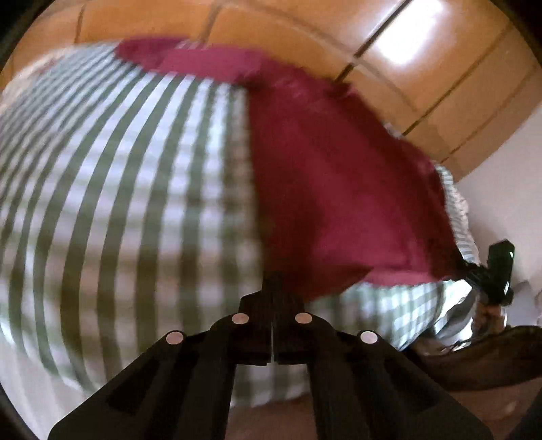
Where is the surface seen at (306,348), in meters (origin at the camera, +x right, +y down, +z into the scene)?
(0.013, 0.044, 0.065)

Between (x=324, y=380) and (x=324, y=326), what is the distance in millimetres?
27

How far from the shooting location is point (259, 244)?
0.583 feet

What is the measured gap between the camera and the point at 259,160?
0.223 m

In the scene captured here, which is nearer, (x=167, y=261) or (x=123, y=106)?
(x=167, y=261)

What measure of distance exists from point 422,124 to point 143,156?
3.240ft

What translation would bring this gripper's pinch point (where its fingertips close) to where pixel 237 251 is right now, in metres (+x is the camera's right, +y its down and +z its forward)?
(-0.027, -0.015, 0.035)

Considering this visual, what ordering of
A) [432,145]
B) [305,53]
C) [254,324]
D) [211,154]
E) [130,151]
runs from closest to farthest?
[254,324] < [130,151] < [211,154] < [305,53] < [432,145]

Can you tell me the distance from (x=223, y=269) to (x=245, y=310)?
2.81 inches

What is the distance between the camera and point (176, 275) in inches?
5.25

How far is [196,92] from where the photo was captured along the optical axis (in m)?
0.244

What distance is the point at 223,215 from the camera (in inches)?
6.85

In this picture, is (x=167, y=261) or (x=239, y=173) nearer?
(x=167, y=261)

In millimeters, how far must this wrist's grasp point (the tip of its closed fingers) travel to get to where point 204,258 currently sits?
55

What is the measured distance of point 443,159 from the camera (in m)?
0.850

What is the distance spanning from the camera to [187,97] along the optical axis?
23.0 centimetres

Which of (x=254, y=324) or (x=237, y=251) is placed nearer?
(x=254, y=324)

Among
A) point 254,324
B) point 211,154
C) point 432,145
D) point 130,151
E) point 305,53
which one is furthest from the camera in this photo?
point 432,145

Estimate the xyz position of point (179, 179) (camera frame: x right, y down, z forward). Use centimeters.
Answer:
(-8.2, -4.1, 17.0)

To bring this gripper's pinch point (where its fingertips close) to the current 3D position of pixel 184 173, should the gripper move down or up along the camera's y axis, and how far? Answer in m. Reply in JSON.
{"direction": "up", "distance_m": 0.083}

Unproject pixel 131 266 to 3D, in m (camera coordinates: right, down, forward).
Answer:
(-0.098, 0.028, 0.120)

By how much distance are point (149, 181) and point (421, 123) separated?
3.213 ft

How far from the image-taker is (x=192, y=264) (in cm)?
14.2

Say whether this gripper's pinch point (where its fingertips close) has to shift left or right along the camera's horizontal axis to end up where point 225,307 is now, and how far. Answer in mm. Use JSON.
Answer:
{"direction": "left", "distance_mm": 33}

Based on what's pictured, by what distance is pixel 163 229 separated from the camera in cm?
14.4

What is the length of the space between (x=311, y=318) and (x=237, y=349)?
0.032 meters

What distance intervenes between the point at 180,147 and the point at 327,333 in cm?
20.2
